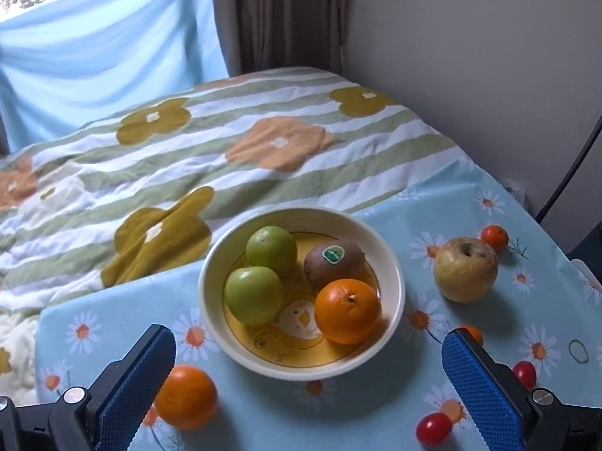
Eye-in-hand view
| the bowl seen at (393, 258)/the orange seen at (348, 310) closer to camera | orange |
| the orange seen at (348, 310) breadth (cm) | 5.8 |
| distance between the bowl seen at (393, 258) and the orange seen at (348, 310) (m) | 0.089 |
